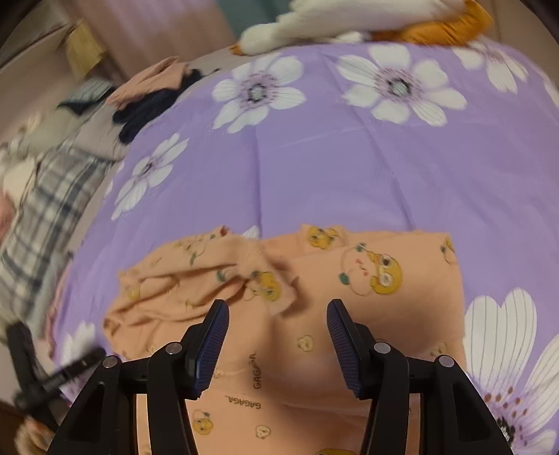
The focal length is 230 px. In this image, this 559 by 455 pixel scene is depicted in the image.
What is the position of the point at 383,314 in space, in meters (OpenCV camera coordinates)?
(0.074, 0.060, 0.141)

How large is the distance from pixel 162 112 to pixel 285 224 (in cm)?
61.1

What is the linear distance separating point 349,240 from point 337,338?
0.110 meters

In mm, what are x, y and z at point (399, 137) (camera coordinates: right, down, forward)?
(156, -120, 255)

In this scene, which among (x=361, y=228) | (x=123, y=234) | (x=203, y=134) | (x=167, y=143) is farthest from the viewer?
(x=167, y=143)

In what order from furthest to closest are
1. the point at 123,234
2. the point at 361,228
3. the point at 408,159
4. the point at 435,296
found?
the point at 123,234, the point at 408,159, the point at 361,228, the point at 435,296

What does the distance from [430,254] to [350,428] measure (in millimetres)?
145

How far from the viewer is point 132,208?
415 mm

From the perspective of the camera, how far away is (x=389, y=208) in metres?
0.206

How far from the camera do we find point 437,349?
0.106 m

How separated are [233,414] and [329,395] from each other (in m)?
0.084

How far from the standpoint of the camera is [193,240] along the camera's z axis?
261mm

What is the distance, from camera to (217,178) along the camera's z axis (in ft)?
1.124

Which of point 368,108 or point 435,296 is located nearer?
point 435,296

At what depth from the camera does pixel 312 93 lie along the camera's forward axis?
1.308 ft

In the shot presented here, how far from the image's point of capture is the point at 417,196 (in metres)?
0.200

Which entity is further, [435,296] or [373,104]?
[373,104]

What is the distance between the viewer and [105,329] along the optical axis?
0.717ft

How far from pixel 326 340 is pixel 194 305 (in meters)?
0.133

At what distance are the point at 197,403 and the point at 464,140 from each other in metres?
0.433

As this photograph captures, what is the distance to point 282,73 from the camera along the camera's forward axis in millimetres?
418

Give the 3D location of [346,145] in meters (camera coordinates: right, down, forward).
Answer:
(0.088, -0.110, 0.280)

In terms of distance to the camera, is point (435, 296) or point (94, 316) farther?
point (94, 316)
